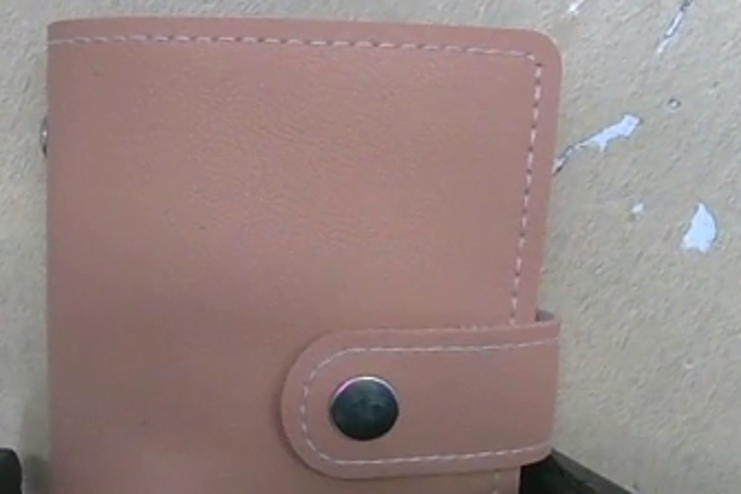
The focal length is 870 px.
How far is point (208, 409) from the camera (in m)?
0.127
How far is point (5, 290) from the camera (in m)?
0.150
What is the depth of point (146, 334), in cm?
12.6
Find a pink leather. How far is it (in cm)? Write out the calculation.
Location: (294, 208)
Opposite edges: (49, 366), (554, 366)
Apparent size = 554 − 49 = 505 px
Actual size ≈ 7.5 cm
Distance = focal length × actual size ÷ apparent size = 870 × 7.5 ÷ 505 = 12.9 cm
